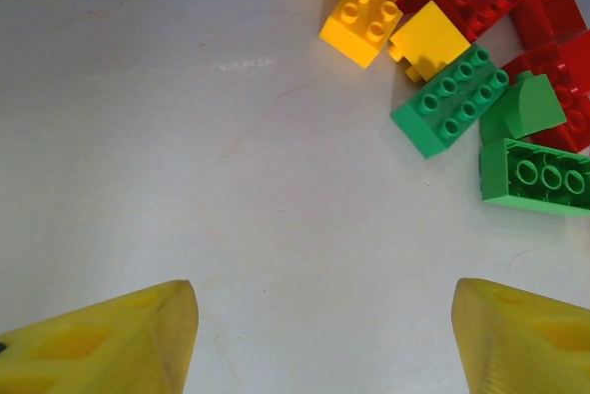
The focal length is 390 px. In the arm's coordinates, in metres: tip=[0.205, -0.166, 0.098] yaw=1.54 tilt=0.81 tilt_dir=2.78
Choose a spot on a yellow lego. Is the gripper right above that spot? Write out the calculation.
Yellow lego: at (429, 41)
Where the gripper would land: (262, 291)
Offset right in the picture ≈ 0.079 m
Offset up in the picture ≈ 0.122 m
Picture right, in the arm's axes = (cos(yaw), sin(yaw)) = (cos(1.54), sin(1.54)) = (0.031, 1.000)
Picture up, in the arm's axes = (-sin(yaw), cos(yaw)) = (-1.000, 0.031)
Move = offset right * picture right + offset up * picture up = 0.079 * (0.031, 1.000) + 0.122 * (-1.000, 0.031) = (-0.120, 0.083) m
Goal = tip + move = (0.205, -0.166) + (-0.120, 0.083) = (0.085, -0.083) m
Length of the move = sqrt((-0.120)^2 + 0.083^2) = 0.146 m
Lined up (within 0.02 m)? 0.146 >= 0.02, so no
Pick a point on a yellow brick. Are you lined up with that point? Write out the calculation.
Yellow brick: at (360, 24)
Where the gripper would land: (262, 291)
Offset right in the picture ≈ 0.042 m
Offset up in the picture ≈ 0.127 m
Picture right, in the arm's axes = (cos(yaw), sin(yaw)) = (cos(1.54), sin(1.54)) = (0.031, 1.000)
Picture up, in the arm's axes = (-sin(yaw), cos(yaw)) = (-1.000, 0.031)
Move = offset right * picture right + offset up * picture up = 0.042 * (0.031, 1.000) + 0.127 * (-1.000, 0.031) = (-0.126, 0.046) m
Goal = tip + move = (0.205, -0.166) + (-0.126, 0.046) = (0.079, -0.120) m
Length of the move = sqrt((-0.126)^2 + 0.046^2) = 0.134 m
Lined up (within 0.02 m)? 0.134 >= 0.02, so no
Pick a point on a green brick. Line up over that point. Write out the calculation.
Green brick: at (529, 176)
Where the gripper would land: (262, 291)
Offset right in the picture ≈ 0.136 m
Offset up in the picture ≈ 0.054 m
Picture right, in the arm's axes = (cos(yaw), sin(yaw)) = (cos(1.54), sin(1.54)) = (0.031, 1.000)
Picture up, in the arm's axes = (-sin(yaw), cos(yaw)) = (-1.000, 0.031)
Move = offset right * picture right + offset up * picture up = 0.136 * (0.031, 1.000) + 0.054 * (-1.000, 0.031) = (-0.050, 0.138) m
Goal = tip + move = (0.205, -0.166) + (-0.050, 0.138) = (0.155, -0.028) m
Length of the move = sqrt((-0.050)^2 + 0.138^2) = 0.147 m
Lined up to begin with (within 0.02 m)? 0.147 >= 0.02, so no
